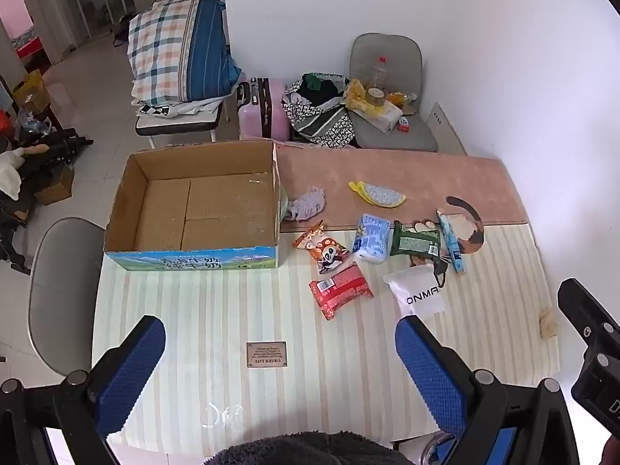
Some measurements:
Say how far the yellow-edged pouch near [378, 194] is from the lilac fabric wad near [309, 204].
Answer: 163 mm.
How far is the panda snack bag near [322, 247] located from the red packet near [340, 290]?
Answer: 92 mm.
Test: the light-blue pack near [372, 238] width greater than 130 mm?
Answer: No.
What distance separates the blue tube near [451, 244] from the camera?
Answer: 564 mm.
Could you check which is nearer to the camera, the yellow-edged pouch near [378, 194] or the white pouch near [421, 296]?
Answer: The white pouch.
